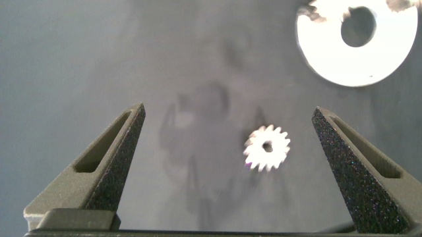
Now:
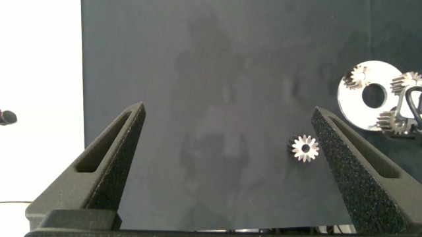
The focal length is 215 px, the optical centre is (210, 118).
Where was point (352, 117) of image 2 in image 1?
[329, 70]
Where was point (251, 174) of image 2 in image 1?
[201, 200]
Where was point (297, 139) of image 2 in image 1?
[253, 130]
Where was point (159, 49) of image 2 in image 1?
out of view
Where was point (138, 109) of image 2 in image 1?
on the gripper
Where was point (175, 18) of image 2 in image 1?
out of view
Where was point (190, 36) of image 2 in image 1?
[18, 13]
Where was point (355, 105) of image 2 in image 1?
[329, 47]
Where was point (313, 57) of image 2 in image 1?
out of view
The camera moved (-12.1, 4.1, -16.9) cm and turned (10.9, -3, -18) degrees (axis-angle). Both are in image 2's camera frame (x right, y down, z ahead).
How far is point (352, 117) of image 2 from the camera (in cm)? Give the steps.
Match in image 1: (329, 70)
Lens distortion: small
Corrected for the turn = (329, 70) rotated by (-10.9, 3, 18) degrees = (346, 152)
Parallax in y = 152 - 117 = 35 px
Pixels from centre = 152 - 118 = 34 px
Depth = (focal length * move down - pixels from centre * move ahead) / parallax = (215 * 4.1 - 34 * (-16.9)) / 35 = (881.5 - (-574.6)) / 35 = 1456.1 / 35 = 41.6 cm
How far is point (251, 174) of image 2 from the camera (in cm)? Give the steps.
Match in image 1: (201, 200)
Lens distortion: small
Corrected for the turn = (201, 200) rotated by (-10.9, 3, 18) degrees = (178, 244)
Parallax in x = 178 - 251 = -73 px
Pixels from centre = 178 - 210 = -32 px
Depth = (focal length * move right - pixels from centre * move ahead) / parallax = (215 * (-12.1) - (-32) * (-16.9)) / (-73) = (-2601.5 - 540.8) / (-73) = -3142.3 / (-73) = 43.0 cm
